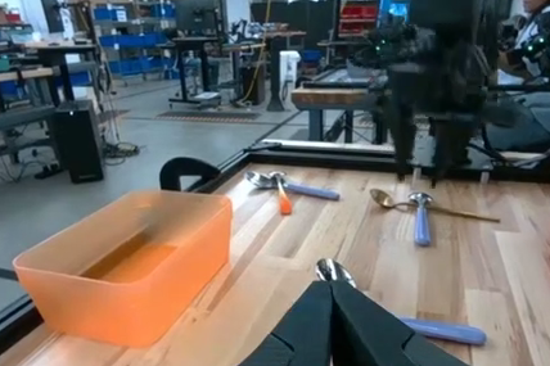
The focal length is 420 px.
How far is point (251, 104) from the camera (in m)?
5.45
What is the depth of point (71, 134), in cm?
336.3
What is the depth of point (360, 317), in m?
0.08
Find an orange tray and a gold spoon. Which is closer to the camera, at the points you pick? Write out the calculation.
Orange tray: at (93, 289), depth ≈ 31.1 cm
Gold spoon: at (382, 198), depth ≈ 60.0 cm
Compare the depths: 31.1 < 60.0
Closer: orange tray
